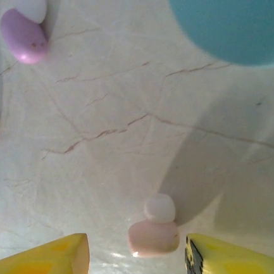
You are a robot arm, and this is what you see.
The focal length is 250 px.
**Question:** How far does the pink earbud near (154, 233) sit to either side of the jaws?
**Answer:** Right by 7 millimetres.

